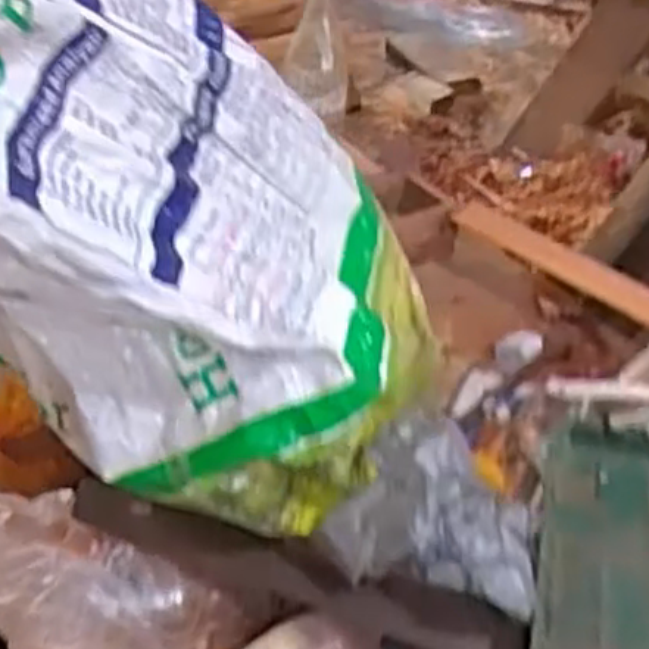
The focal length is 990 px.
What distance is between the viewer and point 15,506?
2.542 feet

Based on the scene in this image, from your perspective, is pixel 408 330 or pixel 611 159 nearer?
pixel 408 330

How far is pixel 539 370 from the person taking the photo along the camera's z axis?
3.412 ft

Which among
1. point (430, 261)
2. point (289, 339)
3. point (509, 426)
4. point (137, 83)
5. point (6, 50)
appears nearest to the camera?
point (6, 50)

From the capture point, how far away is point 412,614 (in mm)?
745

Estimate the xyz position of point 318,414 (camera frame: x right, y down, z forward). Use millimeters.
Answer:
(-5, 57, 654)

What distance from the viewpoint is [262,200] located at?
0.654 meters

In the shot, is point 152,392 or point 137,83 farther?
point 152,392

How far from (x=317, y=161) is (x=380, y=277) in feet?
0.370

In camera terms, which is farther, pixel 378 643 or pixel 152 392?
pixel 378 643

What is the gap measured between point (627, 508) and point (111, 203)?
1.556ft

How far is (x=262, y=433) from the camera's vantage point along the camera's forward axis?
64.9 cm

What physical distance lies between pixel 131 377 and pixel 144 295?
13.0 centimetres

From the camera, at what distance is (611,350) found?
1.074 metres

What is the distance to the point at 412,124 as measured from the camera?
2.906 metres

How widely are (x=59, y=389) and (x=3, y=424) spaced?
0.248 meters

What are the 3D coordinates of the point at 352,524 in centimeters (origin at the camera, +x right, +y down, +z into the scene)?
(1.8, 13.9, 72.6)

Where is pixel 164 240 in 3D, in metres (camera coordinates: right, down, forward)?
(-0.094, -0.049, 0.573)

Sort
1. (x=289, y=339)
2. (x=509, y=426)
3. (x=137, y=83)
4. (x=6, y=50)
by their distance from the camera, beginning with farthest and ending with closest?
1. (x=509, y=426)
2. (x=289, y=339)
3. (x=137, y=83)
4. (x=6, y=50)

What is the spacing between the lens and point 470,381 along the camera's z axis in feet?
3.344

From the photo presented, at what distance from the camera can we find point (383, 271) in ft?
2.458

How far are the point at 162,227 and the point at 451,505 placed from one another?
30.6cm

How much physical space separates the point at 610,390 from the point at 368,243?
0.356 metres
